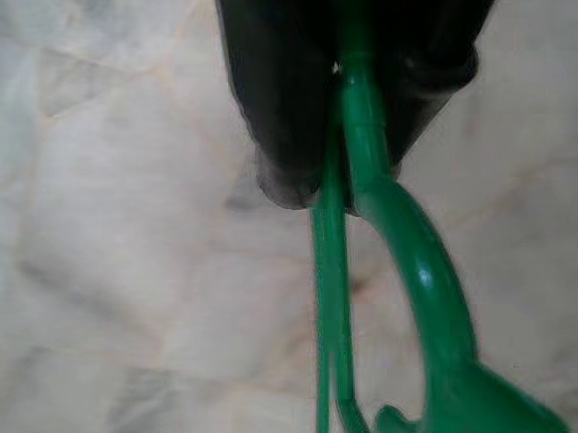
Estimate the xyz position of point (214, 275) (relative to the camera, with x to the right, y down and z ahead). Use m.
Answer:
(-0.123, 0.099, 0.646)

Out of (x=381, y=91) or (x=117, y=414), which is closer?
(x=381, y=91)

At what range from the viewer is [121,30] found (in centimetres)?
59.1

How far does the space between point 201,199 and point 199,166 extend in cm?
5.2

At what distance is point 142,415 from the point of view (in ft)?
2.26

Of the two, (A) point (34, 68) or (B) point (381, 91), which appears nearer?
(B) point (381, 91)

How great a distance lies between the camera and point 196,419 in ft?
2.27

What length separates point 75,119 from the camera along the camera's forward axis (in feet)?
1.97

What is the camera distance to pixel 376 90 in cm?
6.1

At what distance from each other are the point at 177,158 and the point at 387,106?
0.59 meters

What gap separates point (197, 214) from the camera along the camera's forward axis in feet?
2.08

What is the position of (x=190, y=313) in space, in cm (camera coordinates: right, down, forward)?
(-16.5, 16.4, 65.2)

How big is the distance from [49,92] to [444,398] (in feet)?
2.28

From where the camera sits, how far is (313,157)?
69 millimetres

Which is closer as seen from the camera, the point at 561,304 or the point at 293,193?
the point at 293,193

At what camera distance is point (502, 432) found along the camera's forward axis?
43 mm

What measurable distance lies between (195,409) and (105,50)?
614 mm
